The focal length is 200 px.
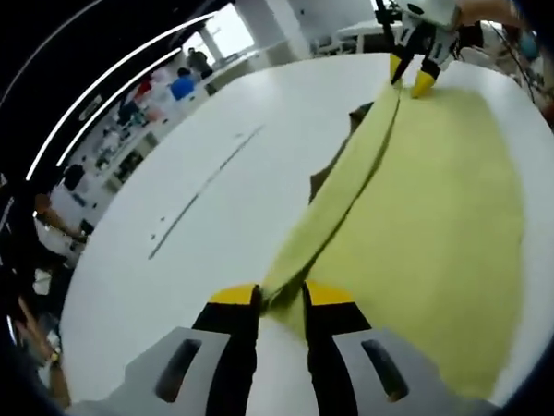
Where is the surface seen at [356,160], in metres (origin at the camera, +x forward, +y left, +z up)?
(0.167, -0.074, 0.044)

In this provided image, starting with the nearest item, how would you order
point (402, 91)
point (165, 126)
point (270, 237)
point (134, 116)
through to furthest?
point (270, 237)
point (402, 91)
point (165, 126)
point (134, 116)

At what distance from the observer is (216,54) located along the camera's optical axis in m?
4.117

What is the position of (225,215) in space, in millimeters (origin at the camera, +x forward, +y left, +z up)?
(218, 58, -9)

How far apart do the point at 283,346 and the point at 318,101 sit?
34.5 centimetres

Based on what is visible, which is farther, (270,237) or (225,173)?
(225,173)

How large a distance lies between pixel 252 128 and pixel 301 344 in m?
0.331

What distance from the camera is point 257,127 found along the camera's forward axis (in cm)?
32.6

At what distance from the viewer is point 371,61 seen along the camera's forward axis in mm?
357

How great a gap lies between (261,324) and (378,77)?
0.434 metres

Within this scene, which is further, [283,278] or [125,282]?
[125,282]

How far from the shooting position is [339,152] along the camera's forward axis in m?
0.198

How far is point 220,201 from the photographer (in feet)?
0.783

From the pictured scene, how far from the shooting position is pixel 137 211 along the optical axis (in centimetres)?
36.5

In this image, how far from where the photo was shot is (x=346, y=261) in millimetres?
127

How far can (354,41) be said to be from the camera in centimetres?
143.7

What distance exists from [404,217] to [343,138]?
12.8 cm
